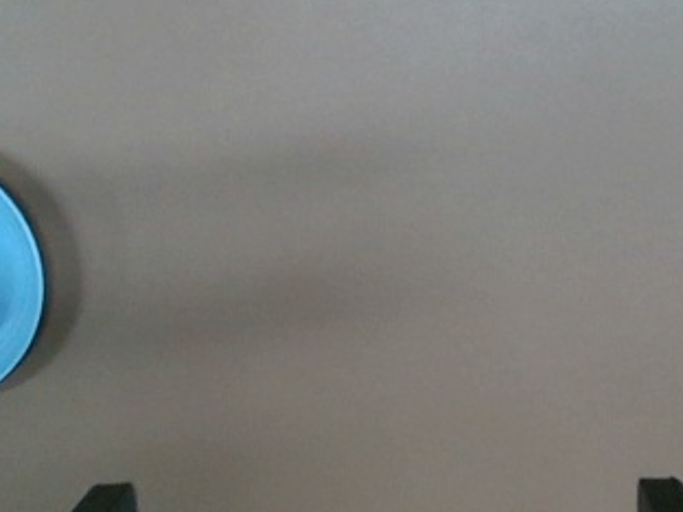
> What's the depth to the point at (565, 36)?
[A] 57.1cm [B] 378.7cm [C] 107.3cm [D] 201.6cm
A
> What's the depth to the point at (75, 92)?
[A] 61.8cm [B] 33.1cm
A
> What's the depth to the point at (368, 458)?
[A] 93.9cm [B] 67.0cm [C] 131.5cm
B
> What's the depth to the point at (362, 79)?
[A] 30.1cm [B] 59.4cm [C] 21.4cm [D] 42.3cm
B
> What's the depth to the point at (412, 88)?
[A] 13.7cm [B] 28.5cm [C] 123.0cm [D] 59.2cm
D
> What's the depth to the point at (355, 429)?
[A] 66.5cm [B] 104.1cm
A
